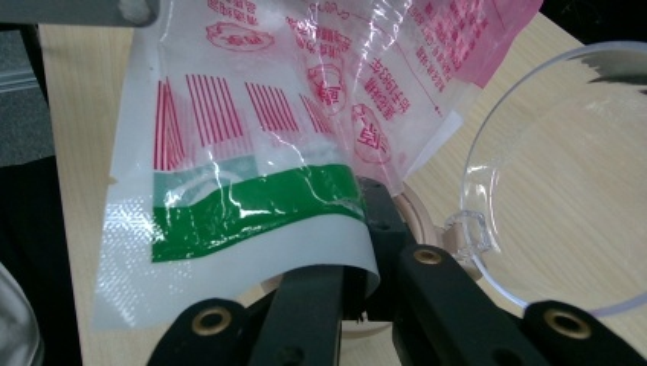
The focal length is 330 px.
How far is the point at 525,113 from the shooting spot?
124mm

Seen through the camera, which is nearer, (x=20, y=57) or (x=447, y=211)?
(x=447, y=211)

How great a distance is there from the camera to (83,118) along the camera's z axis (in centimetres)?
27.0

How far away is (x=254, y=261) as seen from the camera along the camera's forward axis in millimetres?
72

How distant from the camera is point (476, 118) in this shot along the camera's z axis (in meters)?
0.327

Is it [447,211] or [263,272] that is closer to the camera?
[263,272]

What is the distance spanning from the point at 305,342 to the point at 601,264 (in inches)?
11.81

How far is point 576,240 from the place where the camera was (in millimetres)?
263

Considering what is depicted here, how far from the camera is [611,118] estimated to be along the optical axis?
0.357 m

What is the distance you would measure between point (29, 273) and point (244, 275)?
30.2cm

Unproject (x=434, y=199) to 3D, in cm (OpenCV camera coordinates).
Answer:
(9.0, 1.3, 26.8)

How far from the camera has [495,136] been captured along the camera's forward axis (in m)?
0.131

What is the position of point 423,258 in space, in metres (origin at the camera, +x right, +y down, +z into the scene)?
(0.023, 0.017, 0.075)

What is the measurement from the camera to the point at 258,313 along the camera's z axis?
66 mm

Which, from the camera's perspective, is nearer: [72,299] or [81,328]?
[81,328]

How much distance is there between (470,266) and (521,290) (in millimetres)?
130

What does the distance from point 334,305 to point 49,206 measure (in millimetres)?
344

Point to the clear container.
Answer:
[565,206]
